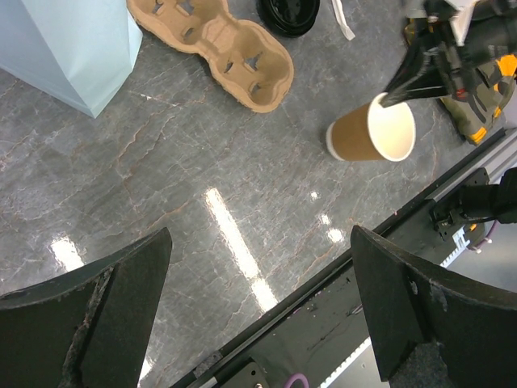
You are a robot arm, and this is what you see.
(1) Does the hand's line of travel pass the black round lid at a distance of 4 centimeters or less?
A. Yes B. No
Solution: B. No
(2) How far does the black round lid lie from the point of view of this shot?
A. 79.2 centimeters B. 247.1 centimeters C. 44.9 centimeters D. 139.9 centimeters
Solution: C. 44.9 centimeters
